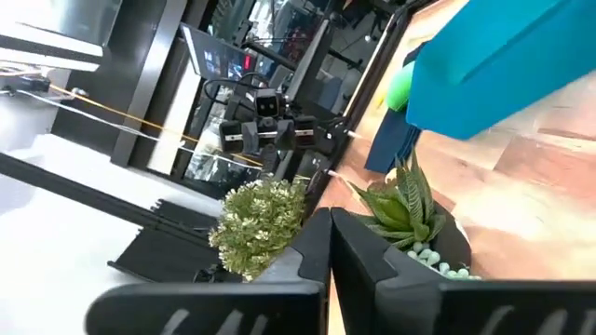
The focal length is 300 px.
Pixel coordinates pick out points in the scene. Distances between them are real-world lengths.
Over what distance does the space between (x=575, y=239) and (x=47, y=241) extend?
133.38 inches

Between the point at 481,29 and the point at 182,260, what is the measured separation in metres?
2.91

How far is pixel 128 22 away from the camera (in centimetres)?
317.4

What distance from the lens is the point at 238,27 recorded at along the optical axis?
338.1 centimetres

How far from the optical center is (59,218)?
8.931ft

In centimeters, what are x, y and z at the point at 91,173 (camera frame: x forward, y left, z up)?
(330.0, 233.5, -6.2)

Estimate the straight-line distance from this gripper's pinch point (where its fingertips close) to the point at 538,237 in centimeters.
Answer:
20.1

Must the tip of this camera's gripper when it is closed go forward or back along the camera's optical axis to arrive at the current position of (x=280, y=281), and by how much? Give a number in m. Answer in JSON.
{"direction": "back", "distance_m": 0.051}

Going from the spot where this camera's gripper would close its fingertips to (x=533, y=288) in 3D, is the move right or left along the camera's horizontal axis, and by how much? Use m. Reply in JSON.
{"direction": "right", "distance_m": 0.016}

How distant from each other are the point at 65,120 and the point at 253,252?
388.5 centimetres

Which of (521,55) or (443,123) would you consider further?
(443,123)

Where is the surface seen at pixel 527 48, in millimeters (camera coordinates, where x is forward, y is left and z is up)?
(230, -172, 92)

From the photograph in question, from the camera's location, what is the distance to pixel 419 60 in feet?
1.30

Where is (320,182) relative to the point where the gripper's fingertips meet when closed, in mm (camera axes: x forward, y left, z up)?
(668, -33, -20)

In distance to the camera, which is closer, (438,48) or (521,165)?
(521,165)

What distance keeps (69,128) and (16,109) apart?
0.62m

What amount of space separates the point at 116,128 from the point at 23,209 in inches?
46.61

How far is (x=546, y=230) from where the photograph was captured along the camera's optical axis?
8.61 inches

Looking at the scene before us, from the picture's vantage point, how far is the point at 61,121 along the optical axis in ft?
10.87

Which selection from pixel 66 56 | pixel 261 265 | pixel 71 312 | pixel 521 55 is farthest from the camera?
pixel 71 312

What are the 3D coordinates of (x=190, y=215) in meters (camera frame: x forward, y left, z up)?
(3.478, 1.306, -0.547)

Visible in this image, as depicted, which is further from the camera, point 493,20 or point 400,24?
point 400,24

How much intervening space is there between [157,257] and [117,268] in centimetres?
33.9

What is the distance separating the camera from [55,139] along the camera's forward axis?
10.921ft

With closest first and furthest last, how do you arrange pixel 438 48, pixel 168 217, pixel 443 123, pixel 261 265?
1. pixel 443 123
2. pixel 438 48
3. pixel 261 265
4. pixel 168 217

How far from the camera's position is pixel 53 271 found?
7.947 feet

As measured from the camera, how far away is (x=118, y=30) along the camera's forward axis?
3.18 m
